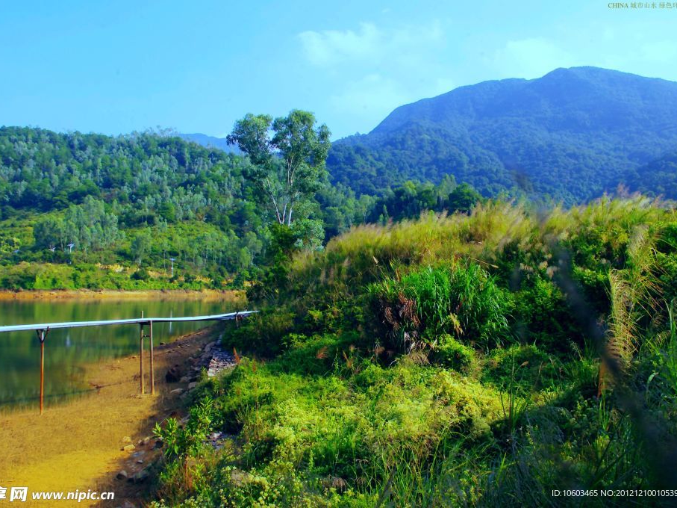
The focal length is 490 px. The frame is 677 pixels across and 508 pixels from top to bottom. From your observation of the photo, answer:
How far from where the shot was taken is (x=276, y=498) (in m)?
3.57

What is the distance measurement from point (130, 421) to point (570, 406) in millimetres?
7394

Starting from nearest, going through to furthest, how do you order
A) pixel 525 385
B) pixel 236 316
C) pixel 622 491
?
pixel 622 491 → pixel 525 385 → pixel 236 316

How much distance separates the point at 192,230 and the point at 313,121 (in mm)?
57006

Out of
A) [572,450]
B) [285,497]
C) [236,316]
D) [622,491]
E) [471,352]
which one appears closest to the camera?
[622,491]

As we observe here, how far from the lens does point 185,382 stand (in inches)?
444

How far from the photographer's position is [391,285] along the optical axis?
6.98 metres

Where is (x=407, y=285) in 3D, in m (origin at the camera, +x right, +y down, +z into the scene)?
(0.97, 0.43, 6.81)

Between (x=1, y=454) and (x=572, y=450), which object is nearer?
(x=572, y=450)

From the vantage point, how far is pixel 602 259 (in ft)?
22.3

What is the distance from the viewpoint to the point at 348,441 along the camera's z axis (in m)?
4.13

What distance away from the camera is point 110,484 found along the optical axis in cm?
547

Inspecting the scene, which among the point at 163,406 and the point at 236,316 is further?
the point at 236,316

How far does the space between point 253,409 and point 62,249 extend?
63.3 meters

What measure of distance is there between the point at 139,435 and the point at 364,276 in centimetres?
474

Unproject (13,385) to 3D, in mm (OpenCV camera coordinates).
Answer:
(-8592, 3467, 12937)

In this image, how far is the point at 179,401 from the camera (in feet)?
30.6

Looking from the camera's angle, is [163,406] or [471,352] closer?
[471,352]

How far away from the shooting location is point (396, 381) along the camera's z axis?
5601 mm

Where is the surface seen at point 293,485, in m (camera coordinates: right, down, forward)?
(-0.32, 1.68, 3.54)

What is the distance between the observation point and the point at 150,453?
6.42m

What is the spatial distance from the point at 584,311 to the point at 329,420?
4.19 m

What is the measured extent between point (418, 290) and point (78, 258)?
59.7m
